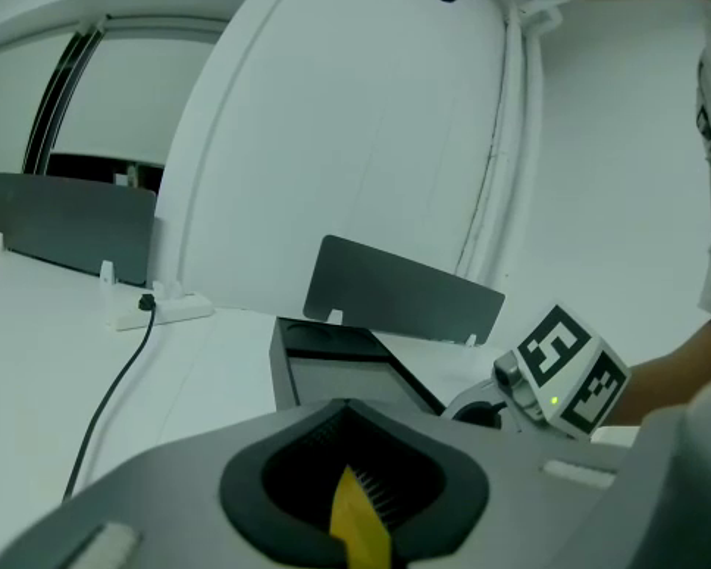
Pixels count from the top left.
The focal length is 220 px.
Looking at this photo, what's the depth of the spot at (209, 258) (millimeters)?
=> 568 millimeters
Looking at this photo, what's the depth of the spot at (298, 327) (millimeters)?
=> 392 millimeters
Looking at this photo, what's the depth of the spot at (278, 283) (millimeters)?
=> 657 millimeters
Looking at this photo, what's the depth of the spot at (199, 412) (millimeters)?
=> 216 millimeters
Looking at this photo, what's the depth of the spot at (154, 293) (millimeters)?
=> 375 millimeters
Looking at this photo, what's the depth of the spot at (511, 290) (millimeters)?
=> 852 millimeters
